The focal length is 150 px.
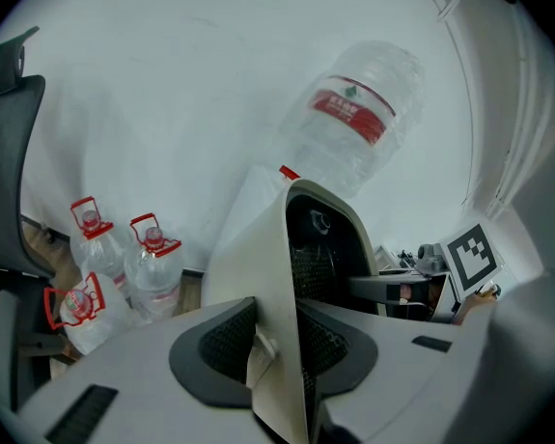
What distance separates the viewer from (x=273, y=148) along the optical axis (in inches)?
16.16

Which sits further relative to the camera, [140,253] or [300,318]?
[140,253]

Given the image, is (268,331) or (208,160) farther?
(208,160)

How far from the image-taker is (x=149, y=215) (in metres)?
0.46

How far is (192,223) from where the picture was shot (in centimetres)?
57.2

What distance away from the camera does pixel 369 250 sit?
18.3 cm

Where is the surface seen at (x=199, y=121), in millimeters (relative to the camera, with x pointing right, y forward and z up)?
(-226, 347, 300)

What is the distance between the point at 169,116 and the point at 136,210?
391mm

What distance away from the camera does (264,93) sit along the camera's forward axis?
0.35 m

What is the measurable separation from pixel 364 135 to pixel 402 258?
150.2cm

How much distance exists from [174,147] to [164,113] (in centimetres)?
10.8

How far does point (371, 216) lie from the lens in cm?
86.1

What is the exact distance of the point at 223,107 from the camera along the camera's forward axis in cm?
34.5

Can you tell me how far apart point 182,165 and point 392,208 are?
120.1 cm

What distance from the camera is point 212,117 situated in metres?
0.35

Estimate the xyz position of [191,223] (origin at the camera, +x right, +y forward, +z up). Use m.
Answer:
(-0.370, 0.570, -0.005)

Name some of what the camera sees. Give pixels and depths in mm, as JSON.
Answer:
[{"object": "thin beige wall", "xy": [277, 349], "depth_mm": 84}]

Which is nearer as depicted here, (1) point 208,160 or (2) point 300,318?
(2) point 300,318
